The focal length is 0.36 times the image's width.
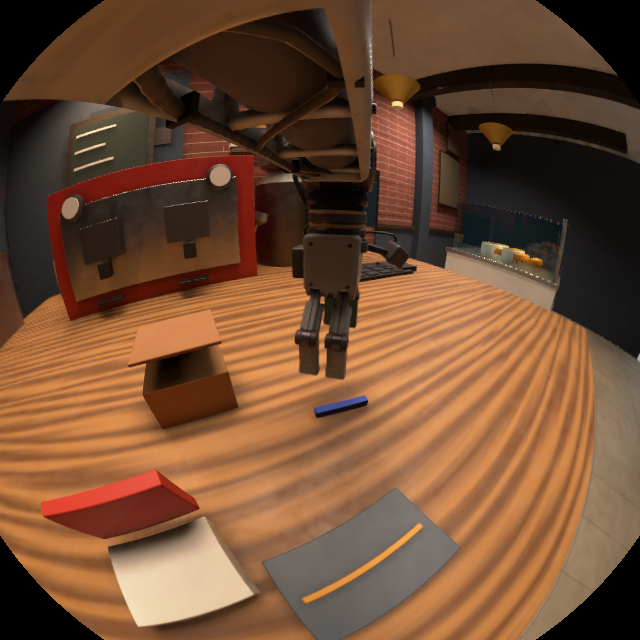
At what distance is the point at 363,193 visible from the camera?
8.34 inches

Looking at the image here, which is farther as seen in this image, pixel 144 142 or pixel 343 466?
pixel 144 142

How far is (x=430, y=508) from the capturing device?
0.640 feet

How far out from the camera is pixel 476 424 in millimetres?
305

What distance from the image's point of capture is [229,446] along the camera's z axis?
0.927 feet

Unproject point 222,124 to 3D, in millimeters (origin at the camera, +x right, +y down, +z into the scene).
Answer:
(-39, -77, 63)

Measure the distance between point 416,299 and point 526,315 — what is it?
21.06 inches

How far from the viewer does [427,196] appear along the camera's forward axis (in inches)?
133.40

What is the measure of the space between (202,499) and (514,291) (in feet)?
9.433

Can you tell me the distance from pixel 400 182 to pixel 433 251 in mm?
1706

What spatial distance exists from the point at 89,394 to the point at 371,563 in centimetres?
58.5

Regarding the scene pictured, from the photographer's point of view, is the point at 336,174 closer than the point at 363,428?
Yes

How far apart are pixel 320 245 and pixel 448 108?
550.3 cm

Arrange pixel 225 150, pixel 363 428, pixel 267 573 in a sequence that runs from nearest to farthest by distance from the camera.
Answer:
pixel 267 573 < pixel 363 428 < pixel 225 150

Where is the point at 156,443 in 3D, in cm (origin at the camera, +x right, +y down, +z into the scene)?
(-25.2, 19.0, 26.1)

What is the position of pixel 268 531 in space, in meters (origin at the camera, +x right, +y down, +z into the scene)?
(-0.057, 0.235, 0.178)

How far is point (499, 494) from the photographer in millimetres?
184

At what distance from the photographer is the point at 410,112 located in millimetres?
2662

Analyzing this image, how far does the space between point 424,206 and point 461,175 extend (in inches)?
82.14

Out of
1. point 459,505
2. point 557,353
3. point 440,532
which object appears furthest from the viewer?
point 557,353

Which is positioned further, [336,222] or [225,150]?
[225,150]

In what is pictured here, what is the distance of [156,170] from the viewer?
61.4 centimetres

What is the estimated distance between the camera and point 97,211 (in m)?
0.528
